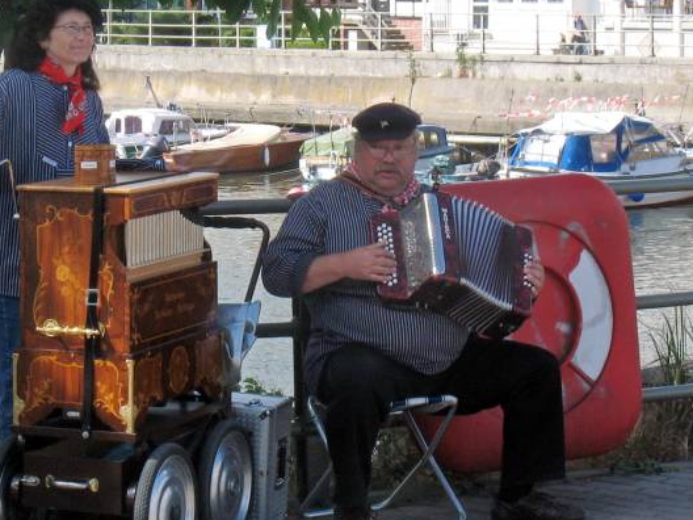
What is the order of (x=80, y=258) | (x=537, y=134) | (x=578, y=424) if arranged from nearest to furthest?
(x=80, y=258)
(x=578, y=424)
(x=537, y=134)

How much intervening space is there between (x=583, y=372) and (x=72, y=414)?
2.16 meters

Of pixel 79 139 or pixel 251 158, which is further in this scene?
pixel 251 158

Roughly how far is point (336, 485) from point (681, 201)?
2857 centimetres

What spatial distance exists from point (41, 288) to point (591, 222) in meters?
2.35

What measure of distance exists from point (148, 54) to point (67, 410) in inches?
1848

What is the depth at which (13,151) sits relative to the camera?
5744mm

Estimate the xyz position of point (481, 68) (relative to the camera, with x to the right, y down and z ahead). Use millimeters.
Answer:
(3359, -4775, 45903)

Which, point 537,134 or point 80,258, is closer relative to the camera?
point 80,258

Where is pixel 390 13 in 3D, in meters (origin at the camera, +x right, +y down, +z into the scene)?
(1.44, -8.09, 60.24)

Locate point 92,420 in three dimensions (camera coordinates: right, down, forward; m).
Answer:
(-0.76, 0.48, 5.42)

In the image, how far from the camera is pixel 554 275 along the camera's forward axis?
22.3 ft

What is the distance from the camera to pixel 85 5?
5.81 metres

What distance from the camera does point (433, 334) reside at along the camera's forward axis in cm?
603

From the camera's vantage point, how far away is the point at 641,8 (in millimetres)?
49373

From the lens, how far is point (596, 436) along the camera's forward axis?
6.78 metres

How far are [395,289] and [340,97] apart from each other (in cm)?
4258

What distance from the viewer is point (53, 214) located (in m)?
5.35

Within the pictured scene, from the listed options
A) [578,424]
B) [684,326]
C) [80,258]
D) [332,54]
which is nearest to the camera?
[80,258]

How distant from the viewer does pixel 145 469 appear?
5.33 meters

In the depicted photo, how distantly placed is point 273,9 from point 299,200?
1474 millimetres

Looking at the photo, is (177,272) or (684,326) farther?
(684,326)

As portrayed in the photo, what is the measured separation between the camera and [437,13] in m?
54.5
